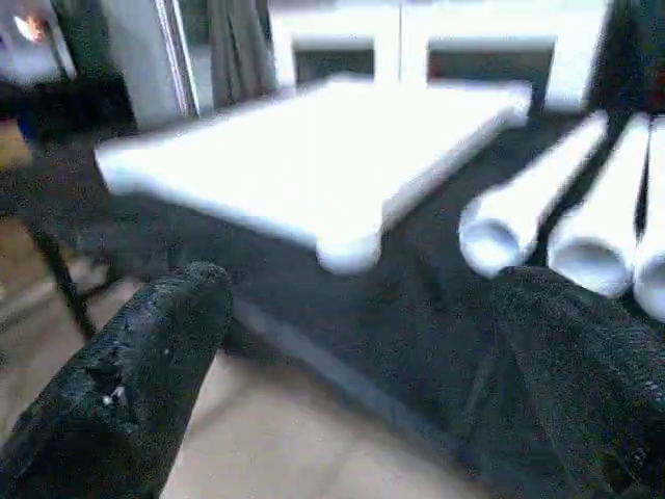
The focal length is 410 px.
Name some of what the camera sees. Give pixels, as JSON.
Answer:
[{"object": "white cabinet", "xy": [416, 46]}]

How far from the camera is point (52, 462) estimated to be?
5.2cm

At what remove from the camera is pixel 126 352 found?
2.55 inches
